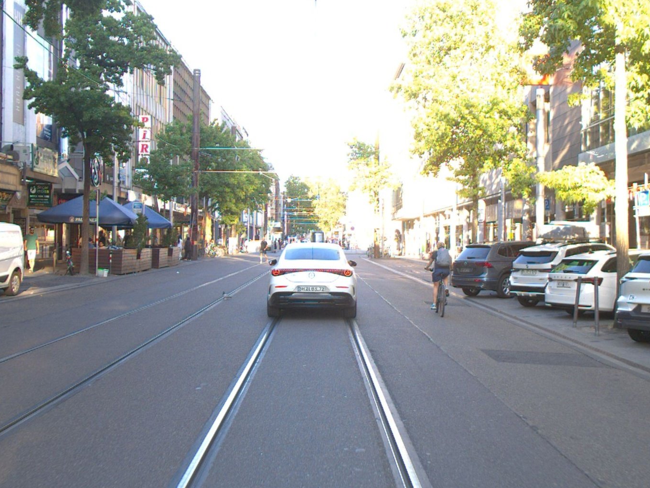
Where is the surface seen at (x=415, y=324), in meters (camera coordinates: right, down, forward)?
(1.73, 1.47, 14.76)

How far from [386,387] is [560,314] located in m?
11.0

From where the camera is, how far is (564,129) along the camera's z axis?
2989 centimetres

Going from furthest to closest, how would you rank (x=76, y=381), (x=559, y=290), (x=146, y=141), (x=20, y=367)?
(x=146, y=141)
(x=559, y=290)
(x=20, y=367)
(x=76, y=381)

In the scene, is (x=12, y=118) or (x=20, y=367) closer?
(x=20, y=367)

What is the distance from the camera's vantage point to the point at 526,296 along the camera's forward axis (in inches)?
785

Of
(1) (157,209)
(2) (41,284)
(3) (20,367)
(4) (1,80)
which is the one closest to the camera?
(3) (20,367)

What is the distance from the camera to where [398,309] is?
18065mm

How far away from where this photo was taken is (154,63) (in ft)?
103

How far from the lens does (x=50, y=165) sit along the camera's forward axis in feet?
102

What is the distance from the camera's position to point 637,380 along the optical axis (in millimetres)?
9423

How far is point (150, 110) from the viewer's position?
60.6 m

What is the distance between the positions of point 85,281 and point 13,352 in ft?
58.2

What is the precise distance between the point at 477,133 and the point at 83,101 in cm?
1456

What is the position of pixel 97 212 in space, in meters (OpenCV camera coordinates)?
(-8.63, -1.13, 29.31)

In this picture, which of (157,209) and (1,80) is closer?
(1,80)

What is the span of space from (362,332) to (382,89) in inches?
790

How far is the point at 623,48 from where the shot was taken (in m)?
15.0

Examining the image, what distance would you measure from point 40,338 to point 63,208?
907 inches

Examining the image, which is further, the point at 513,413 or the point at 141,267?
the point at 141,267

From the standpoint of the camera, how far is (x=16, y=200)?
34.0 m

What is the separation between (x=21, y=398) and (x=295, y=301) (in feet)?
23.9

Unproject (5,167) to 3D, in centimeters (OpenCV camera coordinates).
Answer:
(-1102, -254, 2672)
